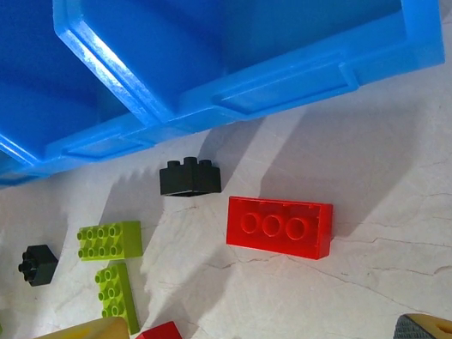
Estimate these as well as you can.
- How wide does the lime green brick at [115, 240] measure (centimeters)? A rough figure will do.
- 3cm
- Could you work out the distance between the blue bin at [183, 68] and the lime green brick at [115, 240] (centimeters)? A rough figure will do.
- 16cm
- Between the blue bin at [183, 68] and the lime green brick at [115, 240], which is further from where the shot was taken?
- The lime green brick
